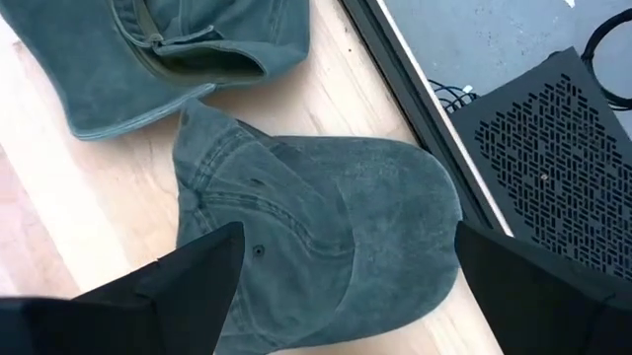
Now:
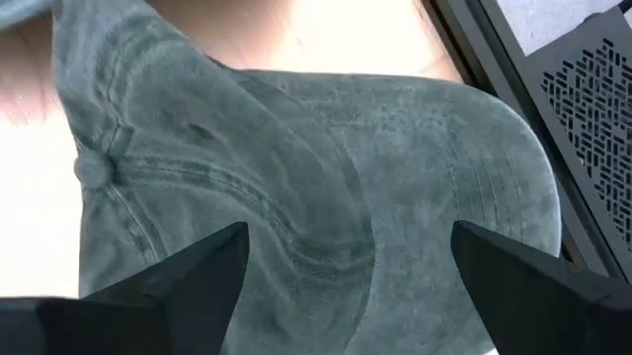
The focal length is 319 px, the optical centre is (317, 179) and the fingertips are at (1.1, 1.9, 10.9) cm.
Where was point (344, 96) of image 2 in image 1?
[338, 155]
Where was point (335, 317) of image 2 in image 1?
[332, 283]
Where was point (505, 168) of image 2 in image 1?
[430, 199]
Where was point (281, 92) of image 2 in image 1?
[300, 153]
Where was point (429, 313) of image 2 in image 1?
[387, 283]
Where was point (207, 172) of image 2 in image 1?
[255, 200]
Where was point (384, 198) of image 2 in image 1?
[360, 217]
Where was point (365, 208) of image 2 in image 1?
[349, 223]
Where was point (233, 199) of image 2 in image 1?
[272, 217]
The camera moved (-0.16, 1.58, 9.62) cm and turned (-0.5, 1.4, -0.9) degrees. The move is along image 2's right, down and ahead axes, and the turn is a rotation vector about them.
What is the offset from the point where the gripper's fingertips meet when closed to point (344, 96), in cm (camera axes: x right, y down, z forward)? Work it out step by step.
Match in image 1: (338, 155)
Lens distortion: small
With the camera's turn undone = (338, 155) rotated by (0.5, -1.4, 0.9) degrees = (331, 153)
Disparity in y = 153 − 96 = 57 px
Pixels from centre = 153 − 179 = -26 px
Depth = (focal length × move down − pixels from centre × move ahead) / disparity = (319 × 1.58 − (-26) × 9.62) / 57 = (504.02 − (-250.12)) / 57 = 754.14 / 57 = 13.2 cm
Right of the camera = (x − centre x) × depth / focal length = (344 − 317) × 13.2 / 319 = 1.1 cm
Down from the camera = (y − centre y) × depth / focal length = (96 − 179) × 13.2 / 319 = -3.4 cm
From the fingertips = (right, down, depth) − fingertips = (1.1, -3.4, 13.2) − (1.1, 1.9, 10.9) = (0.0, -5.3, 2.3) cm
Between the fingers? no
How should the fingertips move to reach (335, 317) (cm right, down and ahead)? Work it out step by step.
Match in image 1: (332, 283)
Lens distortion: small
With the camera's turn undone = (332, 283) rotated by (0.5, -1.4, 0.9) degrees = (323, 280)
Disparity in y = 280 − 317 = -37 px
Pixels from centre = 280 − 179 = 101 px
Depth = (focal length × move down − pixels from centre × move ahead) / disparity = (319 × 1.58 − 101 × 9.62) / (-37) = (504.02 − 971.62) / (-37) = -467.6 / (-37) = 12.6 cm
Right of the camera = (x − centre x) × depth / focal length = (335 − 317) × 12.6 / 319 = 0.7 cm
Down from the camera = (y − centre y) × depth / focal length = (317 − 179) × 12.6 / 319 = 5.5 cm
From the fingertips = (right, down, depth) − fingertips = (0.7, 5.5, 12.6) − (1.1, 1.9, 10.9) = (-0.4, 3.6, 1.7) cm
Between the fingers? no
